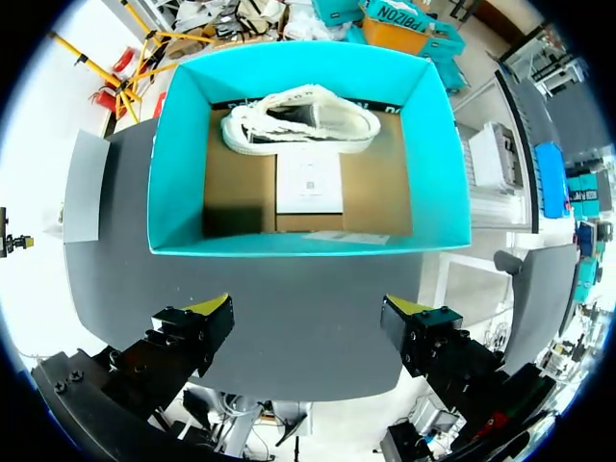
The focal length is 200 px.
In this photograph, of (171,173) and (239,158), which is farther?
(239,158)

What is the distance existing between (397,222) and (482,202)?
119.6cm

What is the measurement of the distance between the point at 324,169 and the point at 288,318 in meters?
0.278

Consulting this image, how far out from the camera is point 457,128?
19.8cm

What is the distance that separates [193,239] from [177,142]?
15.9 centimetres

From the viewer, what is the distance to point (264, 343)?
1.152 feet

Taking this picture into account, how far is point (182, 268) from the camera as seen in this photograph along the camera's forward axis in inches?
13.67

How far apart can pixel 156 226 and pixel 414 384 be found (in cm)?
188.9

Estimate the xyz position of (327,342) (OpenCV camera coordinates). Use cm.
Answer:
(3.5, 22.2, 35.4)

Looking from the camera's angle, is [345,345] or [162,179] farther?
[345,345]

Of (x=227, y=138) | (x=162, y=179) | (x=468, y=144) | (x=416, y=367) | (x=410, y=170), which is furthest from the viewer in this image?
(x=468, y=144)

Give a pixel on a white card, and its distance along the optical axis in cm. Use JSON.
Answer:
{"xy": [310, 183], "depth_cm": 34.9}

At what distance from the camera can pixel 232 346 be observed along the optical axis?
350mm

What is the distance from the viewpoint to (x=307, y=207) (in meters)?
0.350

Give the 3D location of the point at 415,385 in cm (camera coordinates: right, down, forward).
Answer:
(86.9, 128.9, 112.6)

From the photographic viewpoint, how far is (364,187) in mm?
347

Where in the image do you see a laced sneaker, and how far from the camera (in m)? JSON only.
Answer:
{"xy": [299, 117], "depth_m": 0.284}

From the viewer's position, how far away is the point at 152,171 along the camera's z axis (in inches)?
7.52

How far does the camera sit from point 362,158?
34.6 cm
